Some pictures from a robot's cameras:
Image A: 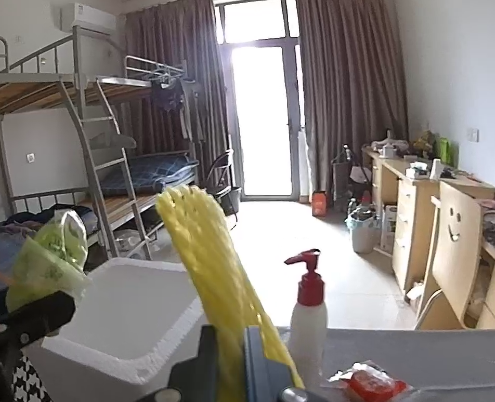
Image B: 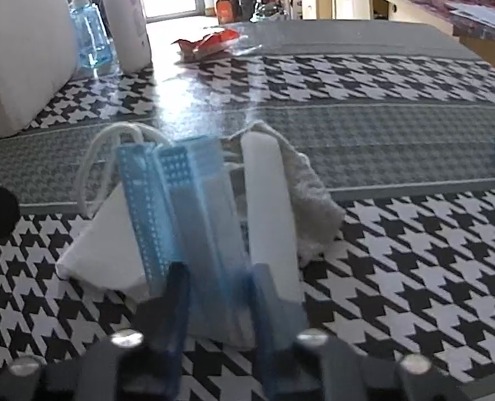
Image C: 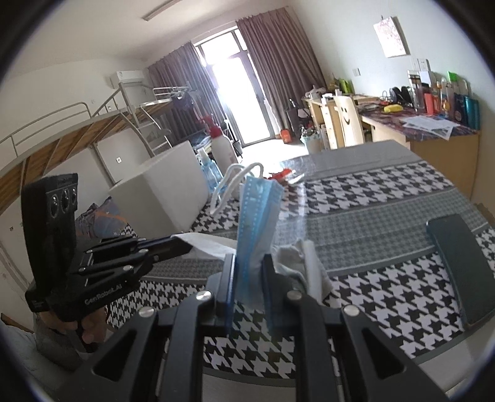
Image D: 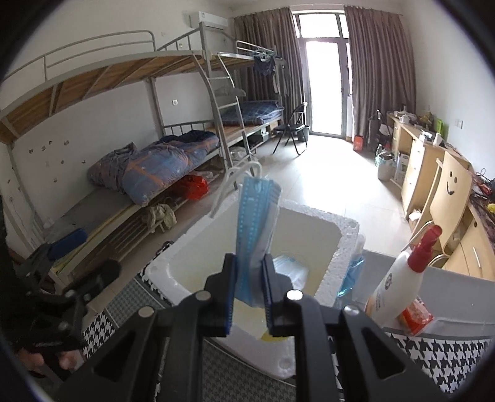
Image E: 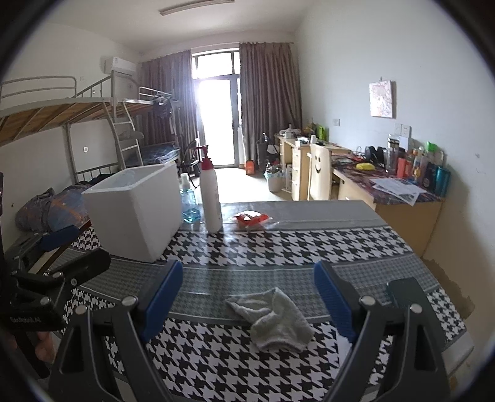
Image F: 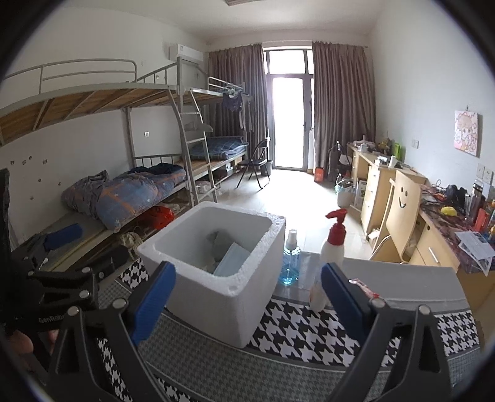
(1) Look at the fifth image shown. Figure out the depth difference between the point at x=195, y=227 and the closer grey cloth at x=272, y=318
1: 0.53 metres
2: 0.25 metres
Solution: 2
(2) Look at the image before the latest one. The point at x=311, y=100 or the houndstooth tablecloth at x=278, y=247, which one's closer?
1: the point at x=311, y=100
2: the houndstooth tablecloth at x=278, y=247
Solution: 2
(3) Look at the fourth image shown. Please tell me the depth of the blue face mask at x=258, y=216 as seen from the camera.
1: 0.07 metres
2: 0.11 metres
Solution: 2
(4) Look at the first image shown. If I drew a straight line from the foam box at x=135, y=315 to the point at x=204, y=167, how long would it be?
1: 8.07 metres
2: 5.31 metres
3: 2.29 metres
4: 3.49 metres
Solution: 4
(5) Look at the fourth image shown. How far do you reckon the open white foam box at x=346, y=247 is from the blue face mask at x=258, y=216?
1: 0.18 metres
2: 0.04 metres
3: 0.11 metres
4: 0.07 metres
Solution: 3
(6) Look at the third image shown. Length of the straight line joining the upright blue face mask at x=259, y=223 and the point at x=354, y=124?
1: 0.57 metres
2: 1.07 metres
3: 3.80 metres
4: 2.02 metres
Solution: 2
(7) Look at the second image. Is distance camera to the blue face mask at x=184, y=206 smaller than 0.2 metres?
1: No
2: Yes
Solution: 2
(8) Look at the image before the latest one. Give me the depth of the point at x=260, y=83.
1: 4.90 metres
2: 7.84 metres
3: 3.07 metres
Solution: 3
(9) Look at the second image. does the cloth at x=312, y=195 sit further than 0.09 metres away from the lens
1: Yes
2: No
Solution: 1
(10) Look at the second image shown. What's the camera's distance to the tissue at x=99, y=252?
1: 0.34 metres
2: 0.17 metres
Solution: 2
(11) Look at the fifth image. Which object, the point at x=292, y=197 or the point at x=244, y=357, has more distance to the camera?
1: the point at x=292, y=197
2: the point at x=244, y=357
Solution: 1
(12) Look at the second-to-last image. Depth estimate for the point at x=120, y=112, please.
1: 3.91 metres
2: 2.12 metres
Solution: 2
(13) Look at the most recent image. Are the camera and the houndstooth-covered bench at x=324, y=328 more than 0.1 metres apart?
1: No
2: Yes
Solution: 2
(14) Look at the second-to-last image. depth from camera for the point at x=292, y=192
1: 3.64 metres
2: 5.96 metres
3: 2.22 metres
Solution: 3
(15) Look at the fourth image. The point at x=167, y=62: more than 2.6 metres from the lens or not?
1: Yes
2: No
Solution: 2
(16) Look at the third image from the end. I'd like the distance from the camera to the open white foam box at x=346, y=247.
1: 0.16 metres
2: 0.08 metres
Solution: 1
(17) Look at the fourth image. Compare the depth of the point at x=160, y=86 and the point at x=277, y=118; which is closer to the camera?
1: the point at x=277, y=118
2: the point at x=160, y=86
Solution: 2
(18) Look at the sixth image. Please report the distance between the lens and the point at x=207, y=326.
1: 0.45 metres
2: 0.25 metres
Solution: 2
